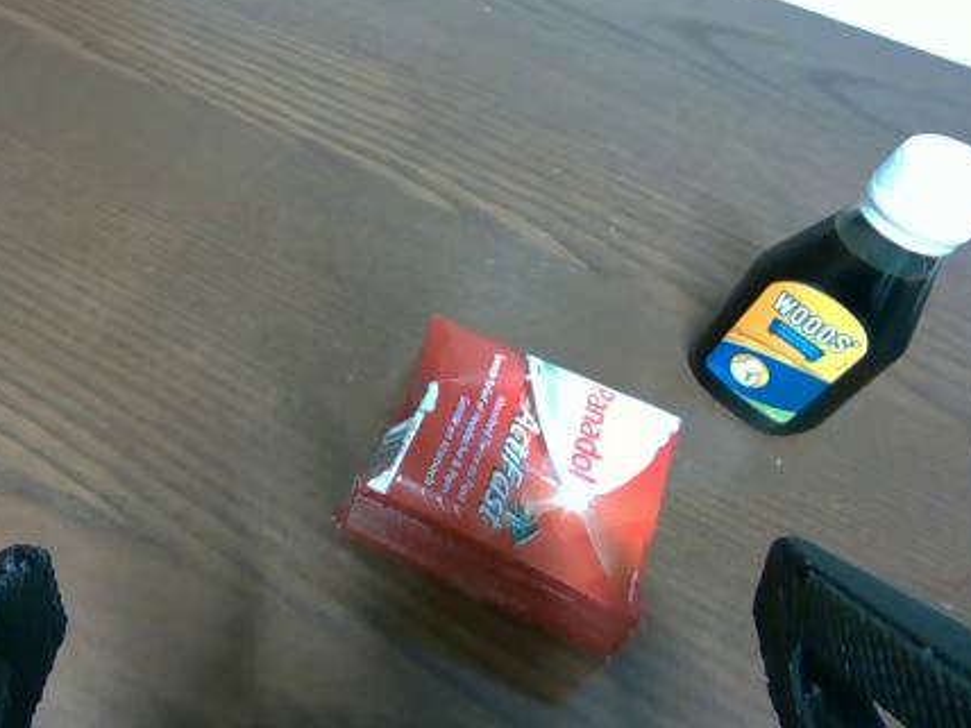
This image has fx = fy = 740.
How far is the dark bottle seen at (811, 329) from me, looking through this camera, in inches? Close to 9 in.
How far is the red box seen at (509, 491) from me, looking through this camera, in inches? Close to 8 in.
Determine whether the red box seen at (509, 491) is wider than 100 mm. No
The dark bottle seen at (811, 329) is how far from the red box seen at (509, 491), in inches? approx 5 in
